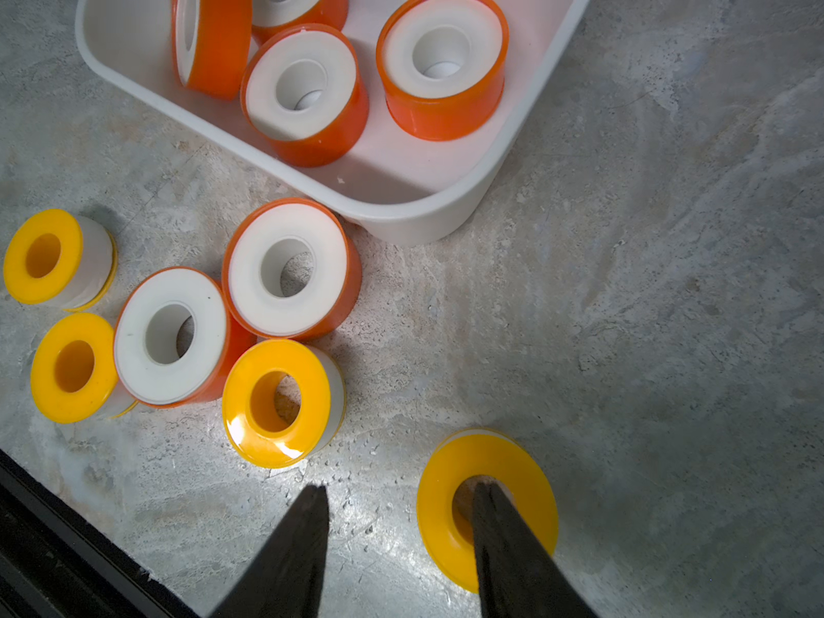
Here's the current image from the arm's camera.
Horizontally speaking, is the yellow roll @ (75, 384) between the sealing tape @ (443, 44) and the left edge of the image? Yes.
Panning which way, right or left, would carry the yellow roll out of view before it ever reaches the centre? Right.
